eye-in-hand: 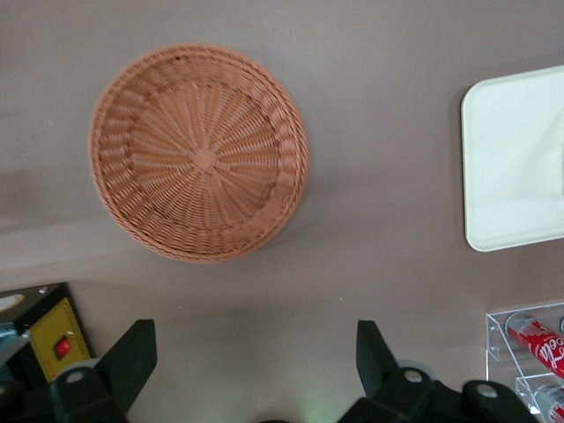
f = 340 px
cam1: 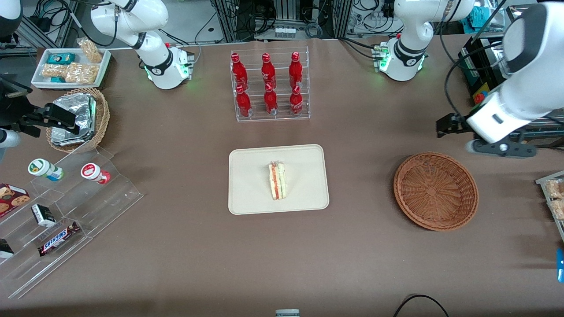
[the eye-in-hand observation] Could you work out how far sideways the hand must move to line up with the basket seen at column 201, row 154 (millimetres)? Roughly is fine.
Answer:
left: 106
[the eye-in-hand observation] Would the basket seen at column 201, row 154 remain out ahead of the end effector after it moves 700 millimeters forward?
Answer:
no
